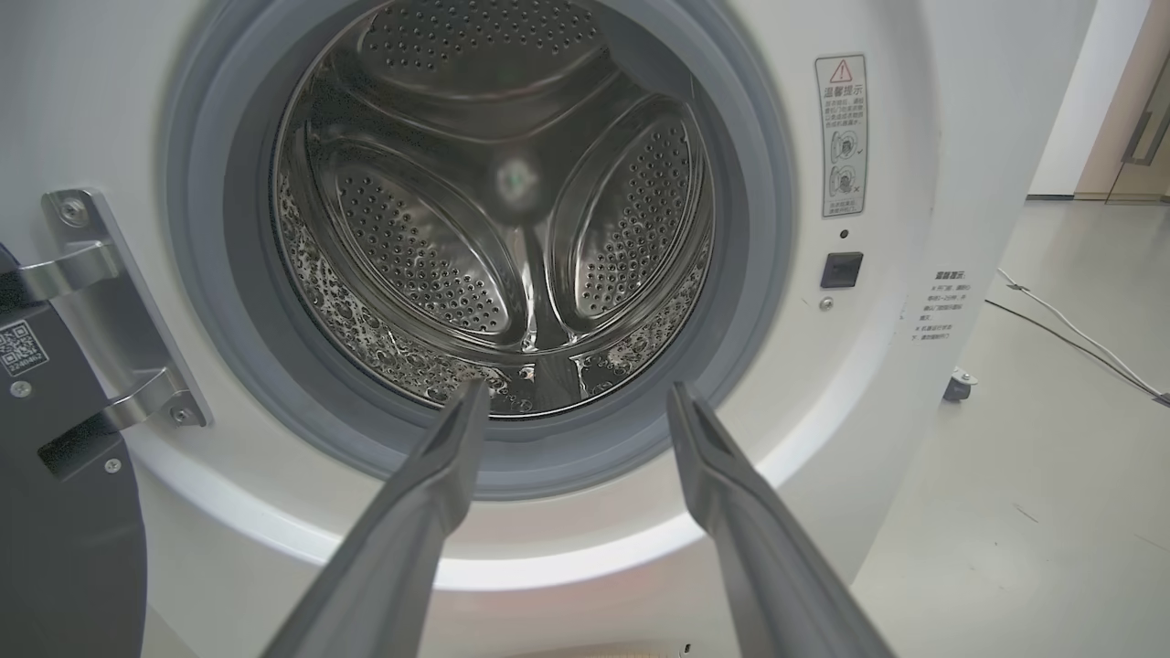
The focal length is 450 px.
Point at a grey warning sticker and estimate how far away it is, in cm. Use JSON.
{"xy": [838, 69], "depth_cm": 17.6}
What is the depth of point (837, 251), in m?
0.218
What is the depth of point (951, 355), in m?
0.242
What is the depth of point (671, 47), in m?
0.185
